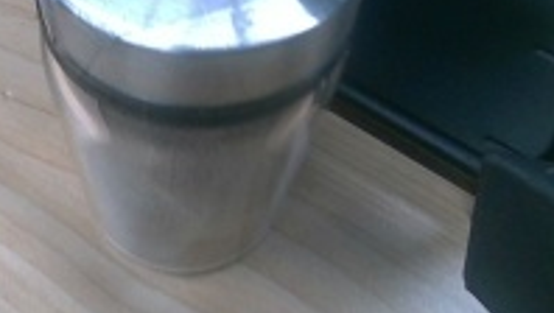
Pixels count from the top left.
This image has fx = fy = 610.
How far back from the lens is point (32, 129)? Roughly 193 millimeters.
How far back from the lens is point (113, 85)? Roughly 95 millimeters.
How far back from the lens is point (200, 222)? Roughly 144 millimeters.
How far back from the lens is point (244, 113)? Roughly 102 millimeters.
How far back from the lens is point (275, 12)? Roughly 89 millimeters.
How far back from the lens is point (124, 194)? Roughly 135 millimeters.
